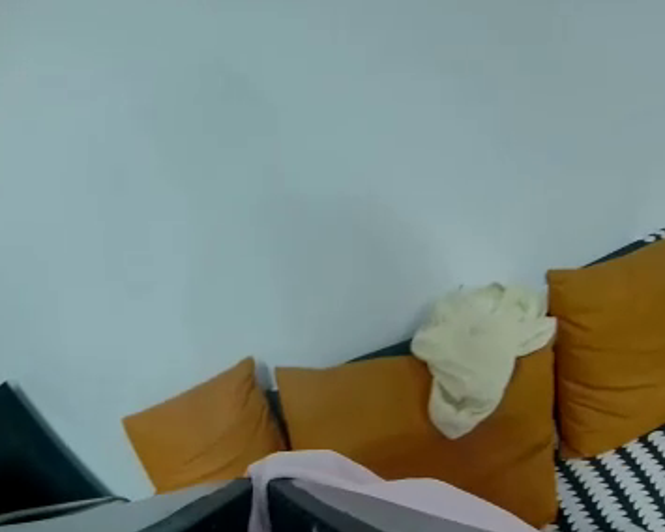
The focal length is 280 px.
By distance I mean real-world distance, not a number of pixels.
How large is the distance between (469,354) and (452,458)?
16.5cm

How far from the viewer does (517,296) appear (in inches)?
21.73

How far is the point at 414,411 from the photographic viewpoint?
422mm

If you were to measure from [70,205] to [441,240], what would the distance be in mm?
815

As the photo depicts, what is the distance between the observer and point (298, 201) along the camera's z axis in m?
0.552

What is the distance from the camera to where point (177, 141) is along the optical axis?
0.505 metres

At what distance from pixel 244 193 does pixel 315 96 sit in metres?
0.222

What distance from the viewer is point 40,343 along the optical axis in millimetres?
546

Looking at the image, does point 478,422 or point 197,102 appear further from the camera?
point 197,102

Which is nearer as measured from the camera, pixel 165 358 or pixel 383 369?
pixel 383 369

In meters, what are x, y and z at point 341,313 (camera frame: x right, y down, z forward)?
(0.022, 0.100, 0.607)

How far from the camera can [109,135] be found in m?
0.483

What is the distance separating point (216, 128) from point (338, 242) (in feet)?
1.047

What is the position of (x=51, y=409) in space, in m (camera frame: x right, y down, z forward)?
(-0.975, 0.452, 0.592)

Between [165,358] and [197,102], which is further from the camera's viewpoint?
[165,358]

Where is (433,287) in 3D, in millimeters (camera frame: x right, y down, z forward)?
(213, 40, 610)

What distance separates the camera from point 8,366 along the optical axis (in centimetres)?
54.2

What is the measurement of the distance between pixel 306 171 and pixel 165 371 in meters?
0.577

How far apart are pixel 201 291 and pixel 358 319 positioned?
1.137ft

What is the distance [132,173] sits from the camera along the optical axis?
505mm

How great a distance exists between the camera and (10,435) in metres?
0.446
